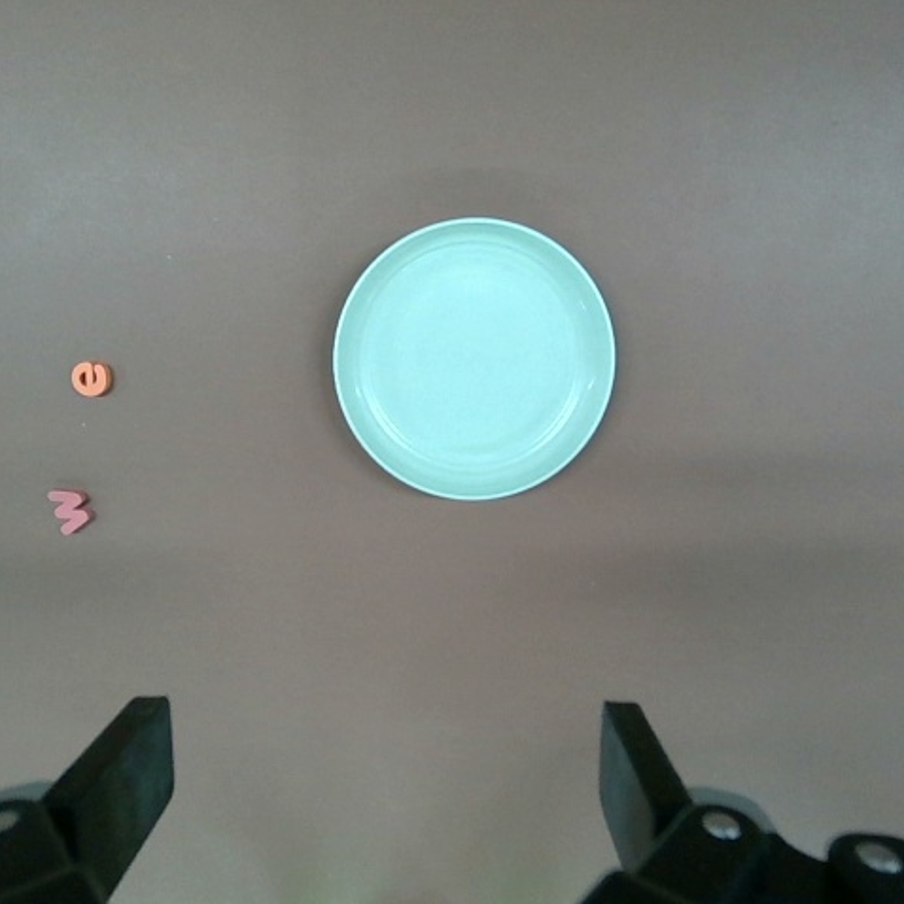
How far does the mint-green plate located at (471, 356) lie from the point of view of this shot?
Roughly 21.0 inches.
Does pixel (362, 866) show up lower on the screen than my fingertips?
Yes.
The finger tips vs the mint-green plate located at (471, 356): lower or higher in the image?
In the image, the finger tips appear lower than the mint-green plate located at (471, 356).
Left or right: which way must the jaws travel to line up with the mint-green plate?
Right, I think.
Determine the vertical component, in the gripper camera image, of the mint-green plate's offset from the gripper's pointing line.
That's 3.4 inches up, gripper frame.
